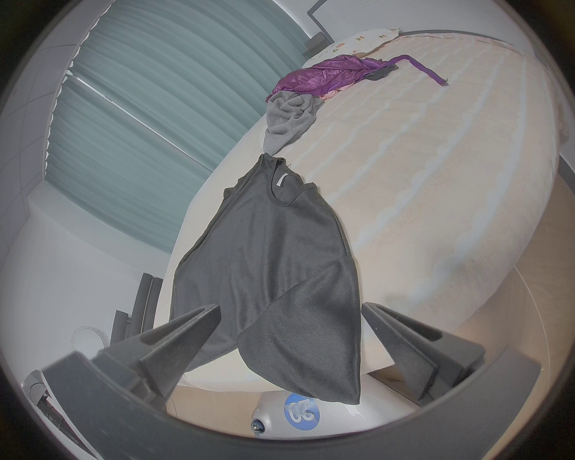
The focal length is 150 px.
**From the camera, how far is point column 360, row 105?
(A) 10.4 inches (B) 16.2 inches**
A

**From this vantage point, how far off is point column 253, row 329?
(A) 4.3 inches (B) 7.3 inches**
B

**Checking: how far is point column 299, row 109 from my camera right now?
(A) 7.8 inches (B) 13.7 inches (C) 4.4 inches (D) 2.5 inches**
B

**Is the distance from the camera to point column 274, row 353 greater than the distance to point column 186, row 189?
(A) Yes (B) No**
B

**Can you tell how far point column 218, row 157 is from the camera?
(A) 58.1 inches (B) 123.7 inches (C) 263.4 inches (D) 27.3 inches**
A

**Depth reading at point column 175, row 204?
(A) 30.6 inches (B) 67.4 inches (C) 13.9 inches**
B

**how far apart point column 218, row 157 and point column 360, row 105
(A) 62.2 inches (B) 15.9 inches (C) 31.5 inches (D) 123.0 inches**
A

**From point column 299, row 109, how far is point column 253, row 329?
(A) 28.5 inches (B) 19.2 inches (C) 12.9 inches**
B

